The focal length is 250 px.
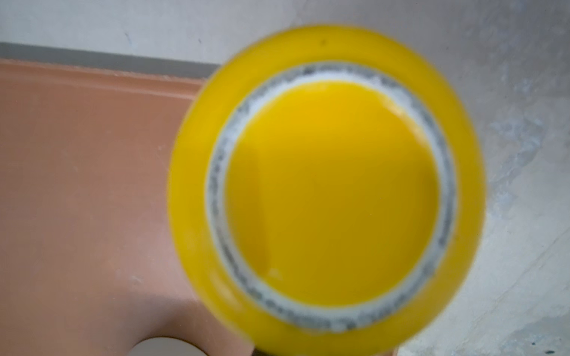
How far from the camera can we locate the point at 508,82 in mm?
136

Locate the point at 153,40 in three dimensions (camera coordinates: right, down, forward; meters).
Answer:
(-0.077, -0.076, 0.158)

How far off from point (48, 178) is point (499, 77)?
0.943ft

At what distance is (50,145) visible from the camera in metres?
0.176

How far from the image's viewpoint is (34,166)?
18.0cm

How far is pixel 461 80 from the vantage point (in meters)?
0.139

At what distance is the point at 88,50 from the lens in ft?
0.538

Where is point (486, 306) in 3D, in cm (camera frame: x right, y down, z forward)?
(13.9, 8.3, 16.2)

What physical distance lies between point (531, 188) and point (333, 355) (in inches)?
6.55

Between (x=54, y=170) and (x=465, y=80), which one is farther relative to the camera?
(x=54, y=170)

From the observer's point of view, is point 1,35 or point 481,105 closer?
point 481,105

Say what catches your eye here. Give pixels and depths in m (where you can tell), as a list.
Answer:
- yellow mug [326,186]
- tray [44,164]: 0.179 m

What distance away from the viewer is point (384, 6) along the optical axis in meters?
0.138

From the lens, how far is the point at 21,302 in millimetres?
206

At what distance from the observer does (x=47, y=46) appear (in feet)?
0.548

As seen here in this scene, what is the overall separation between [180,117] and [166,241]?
3.16 inches

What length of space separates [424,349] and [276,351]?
0.568 ft
